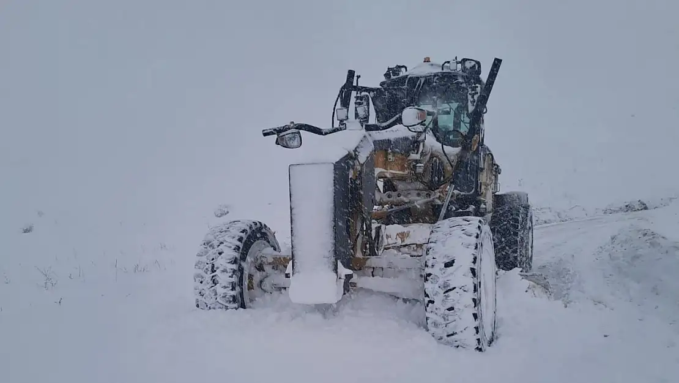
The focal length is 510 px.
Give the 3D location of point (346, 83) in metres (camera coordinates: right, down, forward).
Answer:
(0.08, -1.24, 5.80)

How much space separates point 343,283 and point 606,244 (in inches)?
226

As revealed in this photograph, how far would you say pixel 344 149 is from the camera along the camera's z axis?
3857 mm

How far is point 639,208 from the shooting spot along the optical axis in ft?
42.5

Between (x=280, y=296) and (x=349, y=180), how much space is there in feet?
4.64

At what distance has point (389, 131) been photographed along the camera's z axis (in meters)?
4.54

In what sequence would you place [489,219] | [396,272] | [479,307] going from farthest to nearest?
[489,219] > [396,272] > [479,307]

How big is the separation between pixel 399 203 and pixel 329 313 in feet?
5.11

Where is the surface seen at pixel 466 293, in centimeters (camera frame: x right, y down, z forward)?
(83, 67, 333)

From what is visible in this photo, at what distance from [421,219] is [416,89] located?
60.4 inches

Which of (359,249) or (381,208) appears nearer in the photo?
(359,249)

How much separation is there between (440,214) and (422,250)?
481 millimetres

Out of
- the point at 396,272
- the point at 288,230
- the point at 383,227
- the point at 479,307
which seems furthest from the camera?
the point at 288,230

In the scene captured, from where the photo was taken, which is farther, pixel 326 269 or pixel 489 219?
pixel 489 219

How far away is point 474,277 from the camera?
11.0 ft

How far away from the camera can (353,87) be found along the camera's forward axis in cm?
591

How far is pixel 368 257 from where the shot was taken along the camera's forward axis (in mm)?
4105

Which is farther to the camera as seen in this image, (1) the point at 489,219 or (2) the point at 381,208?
(1) the point at 489,219

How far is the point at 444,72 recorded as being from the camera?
5.77m

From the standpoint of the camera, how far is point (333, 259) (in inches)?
143

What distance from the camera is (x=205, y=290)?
4.24 metres

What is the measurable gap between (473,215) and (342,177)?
2.33 m

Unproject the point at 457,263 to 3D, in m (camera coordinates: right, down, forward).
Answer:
(0.79, 0.49, 3.41)
